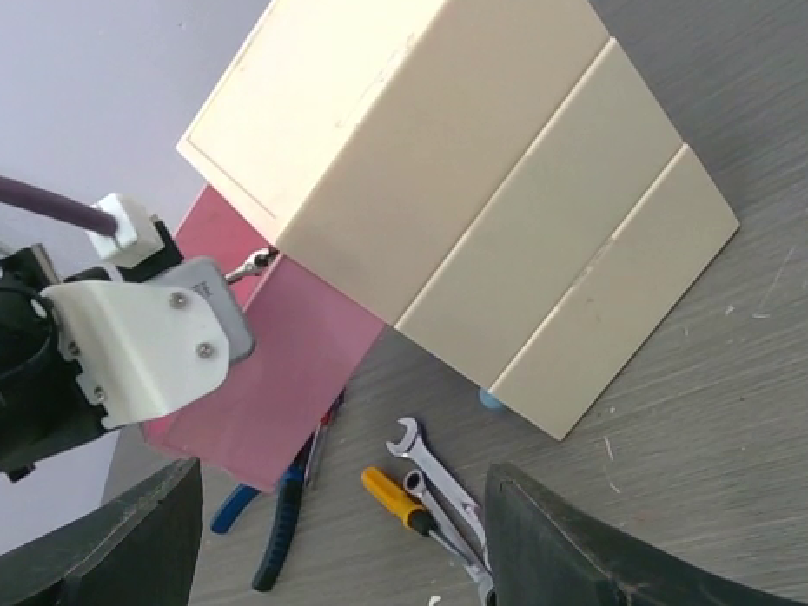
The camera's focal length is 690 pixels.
The left-right offset of the adjustable wrench at x=412, y=447 with respect to the end effector is 50 mm right.
From the lens, the adjustable wrench at x=412, y=447 is about 524 mm away.
